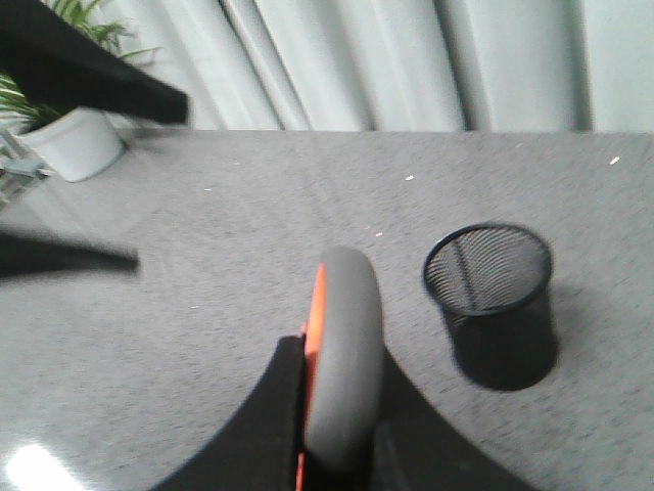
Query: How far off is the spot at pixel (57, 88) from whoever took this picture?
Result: roughly 0.189 metres
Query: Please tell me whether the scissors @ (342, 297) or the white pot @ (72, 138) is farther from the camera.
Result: the white pot
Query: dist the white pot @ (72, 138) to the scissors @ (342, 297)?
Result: roughly 1.071 metres
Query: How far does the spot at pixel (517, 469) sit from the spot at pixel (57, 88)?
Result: roughly 0.344 metres
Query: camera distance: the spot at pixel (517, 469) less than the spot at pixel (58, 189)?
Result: yes
